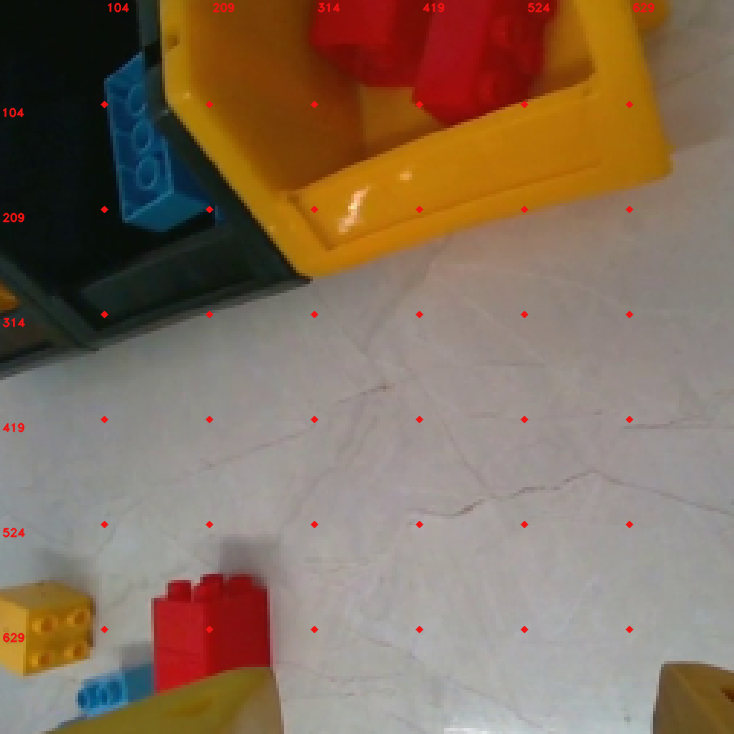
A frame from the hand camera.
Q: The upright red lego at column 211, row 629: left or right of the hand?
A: Left
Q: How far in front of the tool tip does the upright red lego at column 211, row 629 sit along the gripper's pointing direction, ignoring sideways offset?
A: Approx. 13.4 centimetres
